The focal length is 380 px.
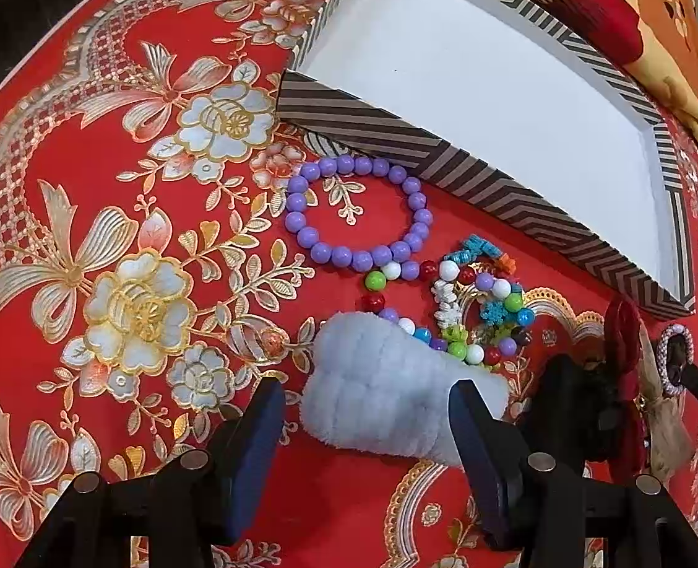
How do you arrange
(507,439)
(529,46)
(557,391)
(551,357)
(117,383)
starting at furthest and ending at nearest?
(529,46), (551,357), (557,391), (117,383), (507,439)

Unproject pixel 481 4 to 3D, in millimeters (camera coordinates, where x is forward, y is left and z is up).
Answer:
(256, -113, 249)

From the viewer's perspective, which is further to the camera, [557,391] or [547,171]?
[547,171]

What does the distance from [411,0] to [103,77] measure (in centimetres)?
22.6

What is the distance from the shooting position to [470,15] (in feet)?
0.829

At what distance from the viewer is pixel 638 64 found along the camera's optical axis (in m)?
0.313

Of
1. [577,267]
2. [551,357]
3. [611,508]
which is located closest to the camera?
[611,508]

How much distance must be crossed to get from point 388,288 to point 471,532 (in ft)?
0.441

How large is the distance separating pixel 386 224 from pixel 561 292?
119 millimetres

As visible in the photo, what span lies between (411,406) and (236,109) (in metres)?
0.163

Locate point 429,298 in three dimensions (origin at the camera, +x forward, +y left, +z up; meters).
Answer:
(0.181, -0.038, -0.007)

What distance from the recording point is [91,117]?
0.155 metres

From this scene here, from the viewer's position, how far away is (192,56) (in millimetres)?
178

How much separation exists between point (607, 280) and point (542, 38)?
0.757ft

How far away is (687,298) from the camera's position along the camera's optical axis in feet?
0.717

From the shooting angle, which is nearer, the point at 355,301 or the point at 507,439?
the point at 507,439

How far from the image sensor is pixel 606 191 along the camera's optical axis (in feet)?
0.811

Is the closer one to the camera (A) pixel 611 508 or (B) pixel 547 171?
(A) pixel 611 508

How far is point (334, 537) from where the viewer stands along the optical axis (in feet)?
0.471

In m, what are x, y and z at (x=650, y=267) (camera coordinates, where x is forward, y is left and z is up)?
(0.247, -0.252, 0.016)

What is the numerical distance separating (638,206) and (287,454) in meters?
0.334

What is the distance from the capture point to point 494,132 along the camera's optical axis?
0.724 ft

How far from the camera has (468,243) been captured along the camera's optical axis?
183 mm
